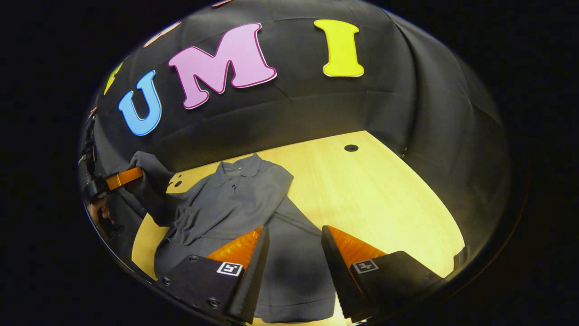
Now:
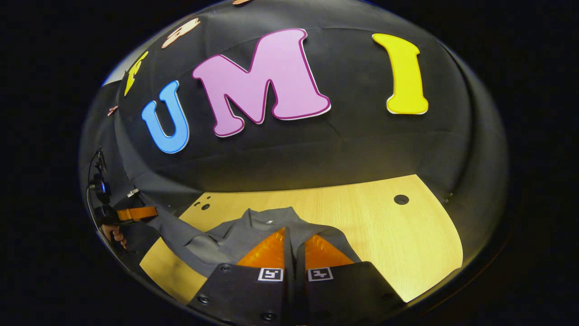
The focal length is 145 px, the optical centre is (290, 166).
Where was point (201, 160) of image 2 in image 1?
[172, 135]
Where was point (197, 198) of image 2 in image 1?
[170, 179]
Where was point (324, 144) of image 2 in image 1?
[274, 105]
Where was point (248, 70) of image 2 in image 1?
[213, 55]
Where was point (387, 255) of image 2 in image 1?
[345, 188]
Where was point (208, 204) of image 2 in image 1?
[180, 181]
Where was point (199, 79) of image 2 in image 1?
[173, 66]
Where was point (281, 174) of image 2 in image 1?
[241, 137]
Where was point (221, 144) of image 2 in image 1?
[189, 115]
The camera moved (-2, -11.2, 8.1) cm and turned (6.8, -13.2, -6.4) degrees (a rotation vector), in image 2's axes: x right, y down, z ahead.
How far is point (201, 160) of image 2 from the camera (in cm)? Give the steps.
In image 1: (172, 135)
Lens distortion: too large to triangulate
Depth by eye ~ 50.9 cm
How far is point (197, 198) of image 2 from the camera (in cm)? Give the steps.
In image 1: (170, 179)
Lens distortion: too large to triangulate
Depth by eye ~ 71.2 cm
